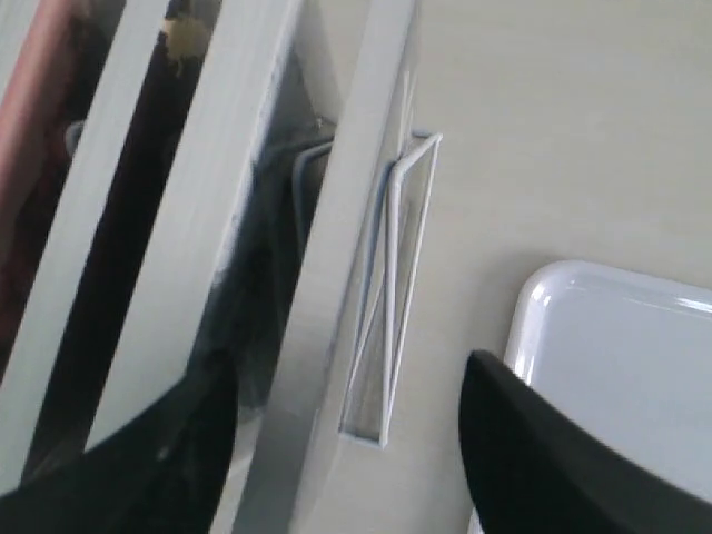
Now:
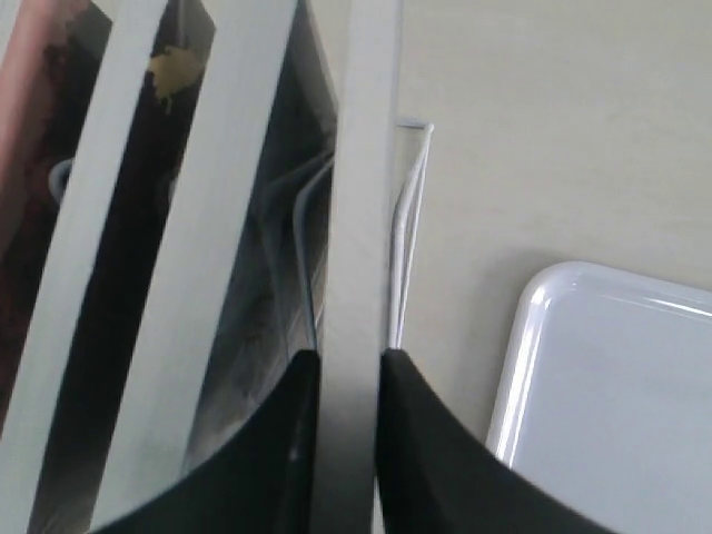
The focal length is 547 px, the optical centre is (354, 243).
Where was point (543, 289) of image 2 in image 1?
[542, 287]
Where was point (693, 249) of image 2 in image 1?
[689, 249]
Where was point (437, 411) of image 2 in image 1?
on the gripper
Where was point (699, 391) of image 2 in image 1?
[698, 387]
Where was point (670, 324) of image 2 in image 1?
[668, 321]
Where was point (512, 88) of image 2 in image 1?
[509, 97]
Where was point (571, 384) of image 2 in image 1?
[570, 380]
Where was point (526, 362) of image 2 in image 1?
[526, 358]
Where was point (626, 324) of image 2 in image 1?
[625, 321]
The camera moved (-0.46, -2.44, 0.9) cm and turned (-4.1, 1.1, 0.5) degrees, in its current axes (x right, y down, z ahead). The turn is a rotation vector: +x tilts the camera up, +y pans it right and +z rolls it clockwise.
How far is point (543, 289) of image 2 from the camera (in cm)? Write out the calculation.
Match in image 1: (542, 287)
Lens distortion: small
Without the rotation = (542, 287) rotated by (4.1, -1.1, -0.5) degrees = (530, 246)
Disparity in y = 246 - 289 = -43 px
Pixels from centre = 246 - 243 = 3 px
Depth = (focal length * move down - pixels from centre * move ahead) / disparity = (547 * (-2.44) - 3 * 0.9) / (-43) = (-1334.68 - 2.7) / (-43) = -1337.38 / (-43) = 31.1 cm
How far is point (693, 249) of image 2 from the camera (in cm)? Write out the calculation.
Match in image 1: (689, 249)
Lens distortion: small
Without the rotation = (689, 249) rotated by (4.1, -1.1, -0.5) degrees = (675, 207)
Disparity in y = 207 - 249 = -42 px
Pixels from centre = 207 - 243 = -36 px
Depth = (focal length * move down - pixels from centre * move ahead) / disparity = (547 * (-2.44) - (-36) * 0.9) / (-42) = (-1334.68 - (-32.4)) / (-42) = -1302.28 / (-42) = 31.0 cm
